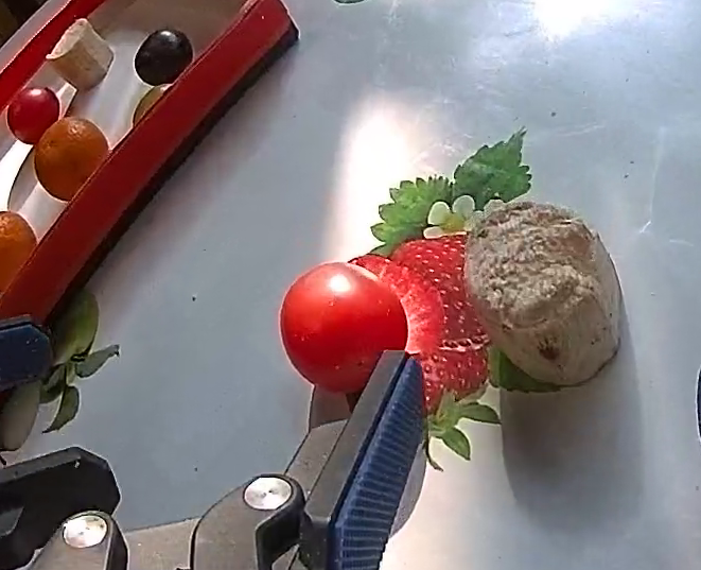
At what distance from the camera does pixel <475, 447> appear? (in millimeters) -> 149
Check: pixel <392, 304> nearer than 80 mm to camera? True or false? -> false
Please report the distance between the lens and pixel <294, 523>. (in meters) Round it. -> 0.09
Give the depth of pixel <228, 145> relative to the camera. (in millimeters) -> 255
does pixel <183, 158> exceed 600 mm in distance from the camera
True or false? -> false
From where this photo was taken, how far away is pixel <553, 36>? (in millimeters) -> 206
